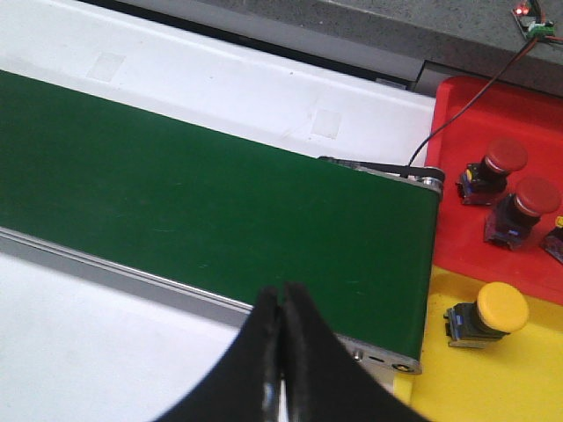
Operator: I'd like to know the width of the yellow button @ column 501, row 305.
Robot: 37 millimetres.
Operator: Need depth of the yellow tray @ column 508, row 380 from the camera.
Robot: 372 millimetres.
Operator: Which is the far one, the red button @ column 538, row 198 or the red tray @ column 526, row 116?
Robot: The red tray.
